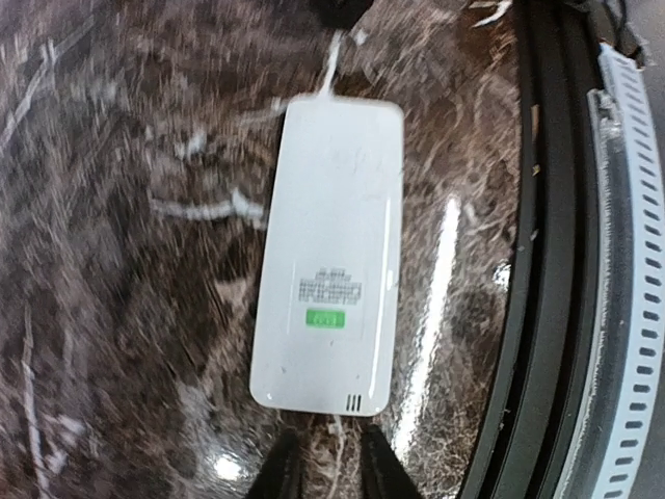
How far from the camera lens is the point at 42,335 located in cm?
14.7

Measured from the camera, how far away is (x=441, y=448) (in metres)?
0.139

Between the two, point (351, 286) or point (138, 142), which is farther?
point (138, 142)

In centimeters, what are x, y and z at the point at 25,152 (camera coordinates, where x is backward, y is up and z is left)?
(-17.1, 6.5, 19.6)

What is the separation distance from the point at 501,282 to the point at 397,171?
73 mm

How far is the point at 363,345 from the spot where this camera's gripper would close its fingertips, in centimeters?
4.6

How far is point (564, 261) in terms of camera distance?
0.157 metres

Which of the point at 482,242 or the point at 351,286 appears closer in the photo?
the point at 351,286

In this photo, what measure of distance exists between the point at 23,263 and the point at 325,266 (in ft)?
0.574

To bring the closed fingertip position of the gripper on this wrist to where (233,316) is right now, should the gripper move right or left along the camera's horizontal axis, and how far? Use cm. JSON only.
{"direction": "left", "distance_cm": 4.2}

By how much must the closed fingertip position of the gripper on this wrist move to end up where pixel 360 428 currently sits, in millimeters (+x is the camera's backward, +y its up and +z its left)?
(-48, -23, -13)

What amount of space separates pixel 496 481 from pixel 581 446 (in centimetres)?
5.2

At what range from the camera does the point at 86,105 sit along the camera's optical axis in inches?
6.98

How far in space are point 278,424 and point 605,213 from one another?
8.18 inches

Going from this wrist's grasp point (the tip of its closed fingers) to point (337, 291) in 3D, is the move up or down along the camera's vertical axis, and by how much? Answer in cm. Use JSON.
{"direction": "up", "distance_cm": 3.8}

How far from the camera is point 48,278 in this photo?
154 mm

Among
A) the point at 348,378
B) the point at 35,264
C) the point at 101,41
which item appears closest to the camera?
the point at 348,378

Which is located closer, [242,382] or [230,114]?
[242,382]

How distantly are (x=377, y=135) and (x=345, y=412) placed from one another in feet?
0.384

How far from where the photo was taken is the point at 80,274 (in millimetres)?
154

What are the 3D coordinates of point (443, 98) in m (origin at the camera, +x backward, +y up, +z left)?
(-0.178, 0.084, -0.066)

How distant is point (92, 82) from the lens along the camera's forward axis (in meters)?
0.182

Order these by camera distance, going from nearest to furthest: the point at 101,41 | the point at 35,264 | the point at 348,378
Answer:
the point at 348,378 < the point at 35,264 < the point at 101,41

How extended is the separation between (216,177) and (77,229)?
84mm

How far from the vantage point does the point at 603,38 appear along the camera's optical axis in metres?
0.199

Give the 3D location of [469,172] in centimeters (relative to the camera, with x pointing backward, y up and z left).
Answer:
(-16.8, 4.0, -7.4)

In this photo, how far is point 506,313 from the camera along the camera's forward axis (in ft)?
0.500
